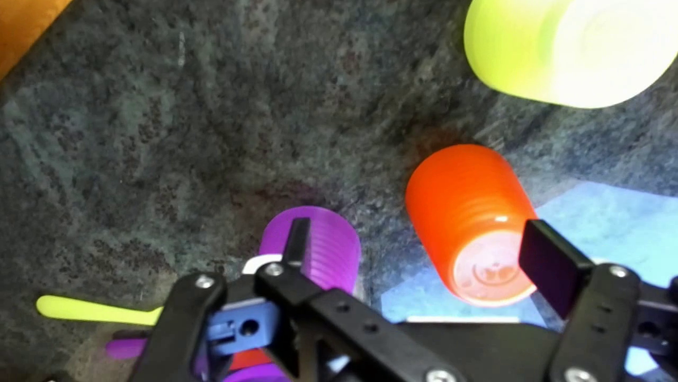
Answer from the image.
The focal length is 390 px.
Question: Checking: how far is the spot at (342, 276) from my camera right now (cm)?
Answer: 23.9cm

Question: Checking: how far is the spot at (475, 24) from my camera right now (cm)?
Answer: 20.9cm

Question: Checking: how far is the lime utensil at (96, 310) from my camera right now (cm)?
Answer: 32.7cm

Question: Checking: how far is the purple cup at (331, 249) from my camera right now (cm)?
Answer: 24.7cm

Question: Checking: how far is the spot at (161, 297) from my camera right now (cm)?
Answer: 32.3cm

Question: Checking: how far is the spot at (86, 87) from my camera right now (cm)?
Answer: 25.0cm

